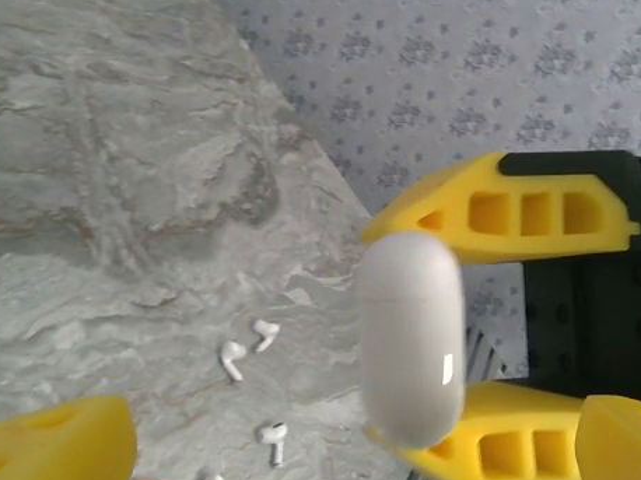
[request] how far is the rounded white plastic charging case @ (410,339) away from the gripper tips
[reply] Around 22 mm to the rounded white plastic charging case @ (410,339).
